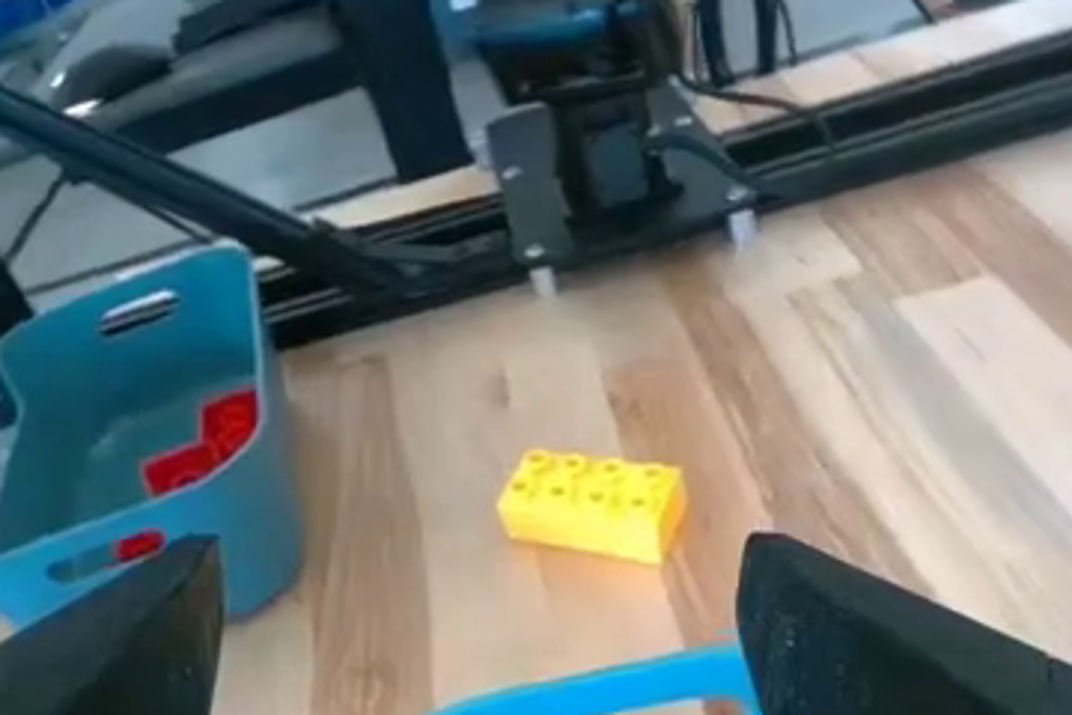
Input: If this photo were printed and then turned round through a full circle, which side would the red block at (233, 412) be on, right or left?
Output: left
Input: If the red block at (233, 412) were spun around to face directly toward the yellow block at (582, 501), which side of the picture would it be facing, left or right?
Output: right
